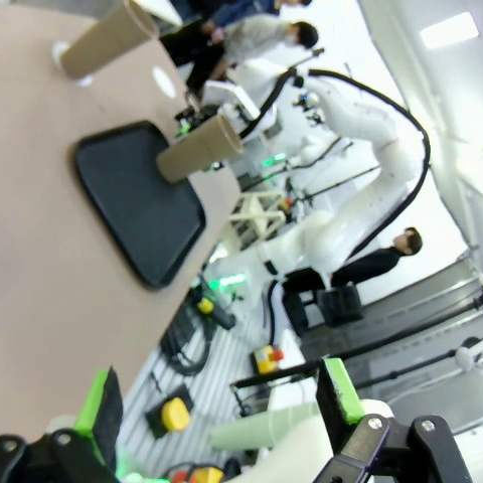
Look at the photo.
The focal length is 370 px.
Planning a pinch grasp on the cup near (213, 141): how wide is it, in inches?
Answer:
about 3.0 inches
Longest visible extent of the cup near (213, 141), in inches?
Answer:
about 6.7 inches
